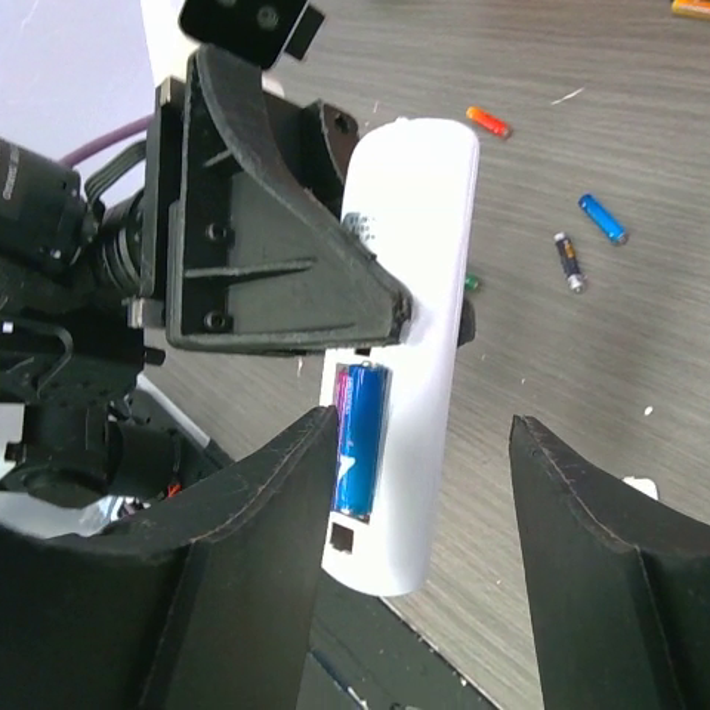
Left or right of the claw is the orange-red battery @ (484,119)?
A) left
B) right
B)
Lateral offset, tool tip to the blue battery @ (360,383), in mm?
left 18 mm
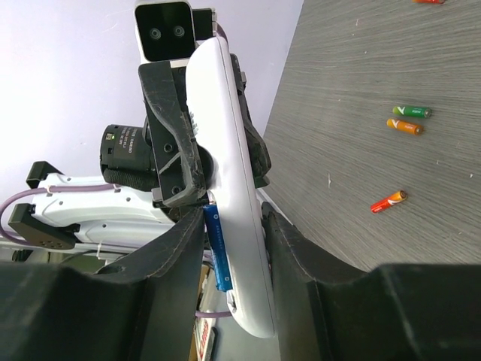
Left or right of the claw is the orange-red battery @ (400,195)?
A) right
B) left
A)
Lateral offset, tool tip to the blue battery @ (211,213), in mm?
left 11 mm
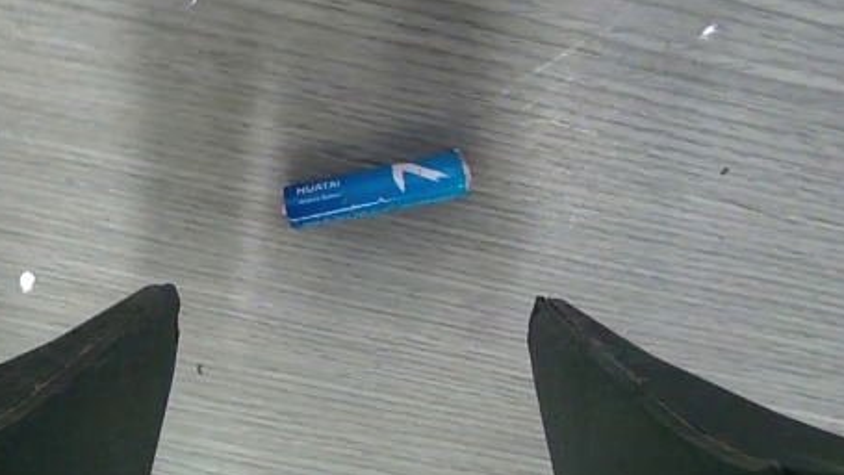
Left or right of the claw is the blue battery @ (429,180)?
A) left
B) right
B)
